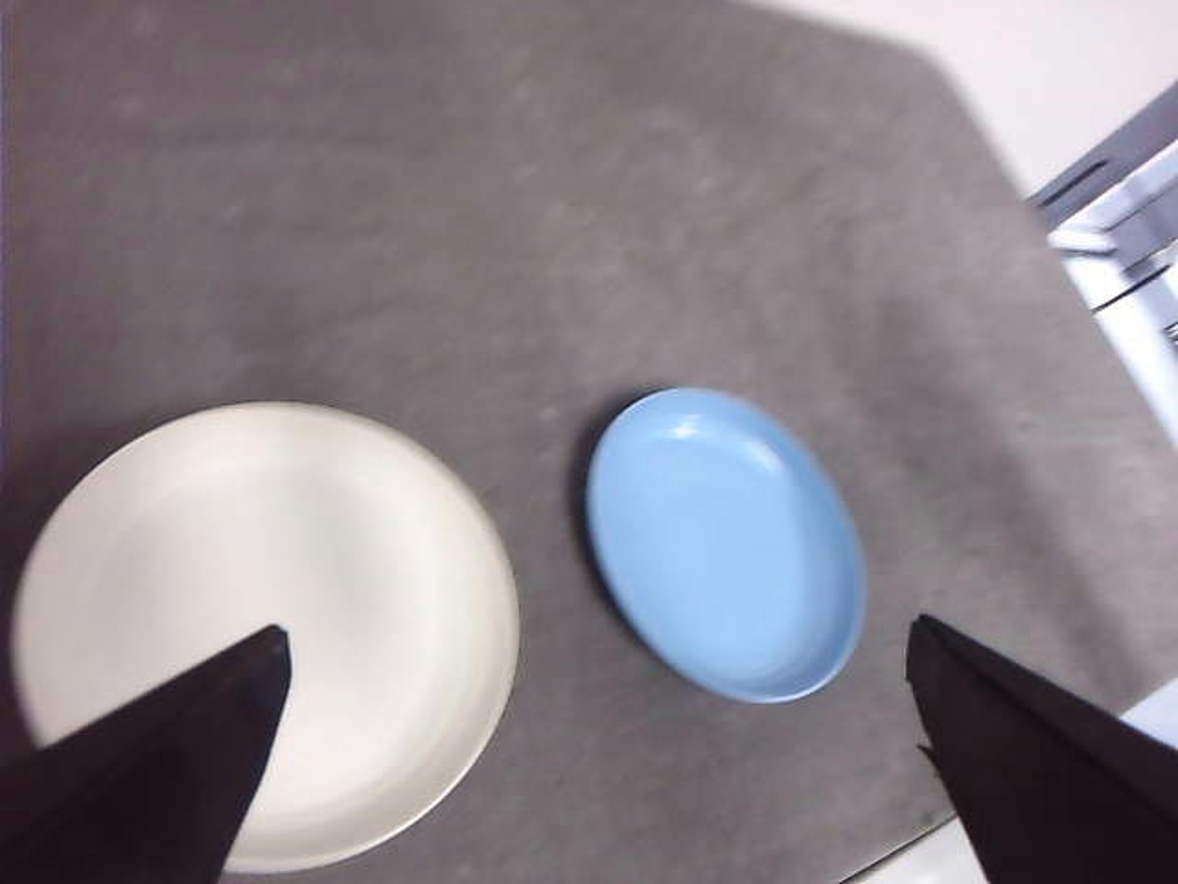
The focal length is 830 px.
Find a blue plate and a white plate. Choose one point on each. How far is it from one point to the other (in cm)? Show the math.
Blue plate: pixel (726, 544), depth ~ 52.6 cm
White plate: pixel (240, 520), depth ~ 39.2 cm
Offset across the image ~ 24.9 cm
Depth offset = 52.6 - 39.2 = 13.4 cm
Straight-line distance = sqrt(offset across the image**2 + depth offset**2) = sqrt(24.9**2 + 13.4**2) = 28.3 cm
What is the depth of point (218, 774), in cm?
10.3
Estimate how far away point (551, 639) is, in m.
0.444
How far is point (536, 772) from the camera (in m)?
0.410
